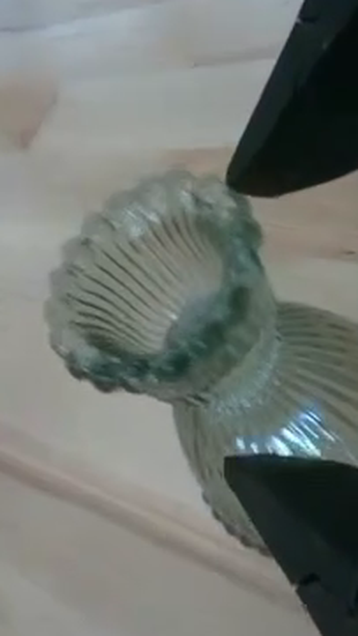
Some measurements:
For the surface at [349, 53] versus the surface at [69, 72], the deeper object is the surface at [69, 72].
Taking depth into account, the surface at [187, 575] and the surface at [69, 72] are 12.1 inches apart.
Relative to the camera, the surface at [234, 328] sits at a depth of 3.6 inches.
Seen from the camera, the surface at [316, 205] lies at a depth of 8.6 inches.
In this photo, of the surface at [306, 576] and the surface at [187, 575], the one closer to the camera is the surface at [306, 576].
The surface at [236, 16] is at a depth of 11.9 inches.
